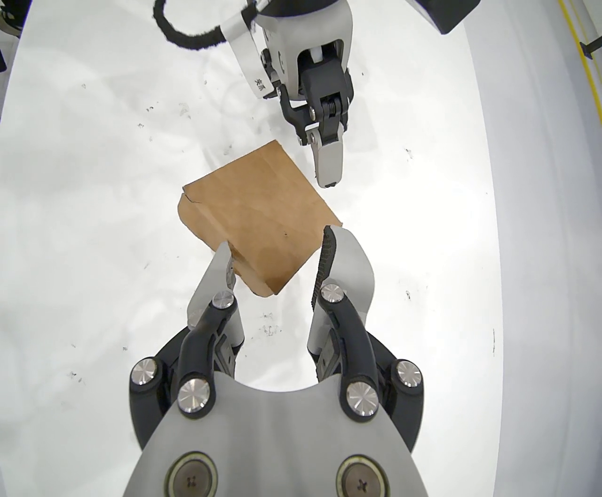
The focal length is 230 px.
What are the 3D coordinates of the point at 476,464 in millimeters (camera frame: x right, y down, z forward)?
(258, 289, 264)

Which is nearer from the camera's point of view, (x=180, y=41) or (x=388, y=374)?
(x=388, y=374)

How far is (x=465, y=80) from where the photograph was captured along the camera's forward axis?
0.980 feet

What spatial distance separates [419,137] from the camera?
0.918ft

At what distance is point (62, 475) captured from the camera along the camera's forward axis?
0.194 meters

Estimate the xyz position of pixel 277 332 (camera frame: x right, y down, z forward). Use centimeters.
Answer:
(-0.9, 9.1, 23.5)

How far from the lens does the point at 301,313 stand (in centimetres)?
24.1

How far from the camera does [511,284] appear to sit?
0.352 meters

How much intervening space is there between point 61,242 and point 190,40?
0.222m

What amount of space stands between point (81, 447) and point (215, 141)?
0.326 metres

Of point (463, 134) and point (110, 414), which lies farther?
point (463, 134)

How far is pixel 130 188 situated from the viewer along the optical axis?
22.2 cm

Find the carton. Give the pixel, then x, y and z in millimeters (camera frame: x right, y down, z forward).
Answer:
[257, 221], at (-15, -12, 120)

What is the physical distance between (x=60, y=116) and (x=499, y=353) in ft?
1.939

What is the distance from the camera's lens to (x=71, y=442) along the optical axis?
0.199 m

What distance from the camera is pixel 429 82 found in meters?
0.288

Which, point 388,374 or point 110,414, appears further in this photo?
point 110,414

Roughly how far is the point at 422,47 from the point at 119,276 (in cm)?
47.8
